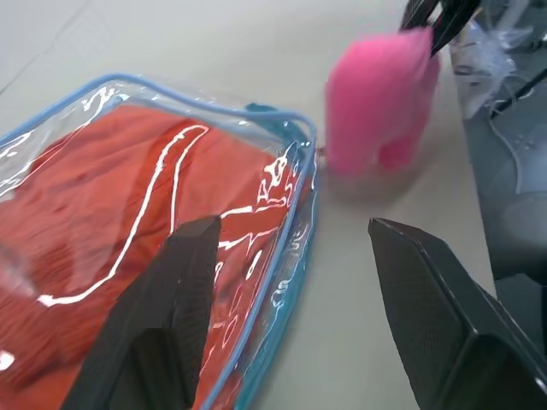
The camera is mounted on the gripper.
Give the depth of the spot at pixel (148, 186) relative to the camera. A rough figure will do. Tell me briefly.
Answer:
The camera is 8in from the spot at pixel (148, 186).
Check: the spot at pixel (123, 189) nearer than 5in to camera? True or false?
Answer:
False
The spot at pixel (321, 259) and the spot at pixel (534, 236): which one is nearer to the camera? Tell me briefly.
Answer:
Closer: the spot at pixel (321, 259)
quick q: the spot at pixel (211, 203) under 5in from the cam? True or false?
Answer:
False
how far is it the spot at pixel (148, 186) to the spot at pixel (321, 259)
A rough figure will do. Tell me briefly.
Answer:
Straight line: 4in.
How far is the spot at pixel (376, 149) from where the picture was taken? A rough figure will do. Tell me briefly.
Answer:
Close to 8in.
